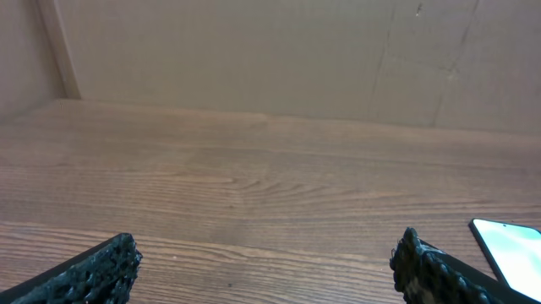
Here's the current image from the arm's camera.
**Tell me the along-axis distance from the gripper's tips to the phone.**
Around 164 mm

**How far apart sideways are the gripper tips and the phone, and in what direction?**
274 mm to the right

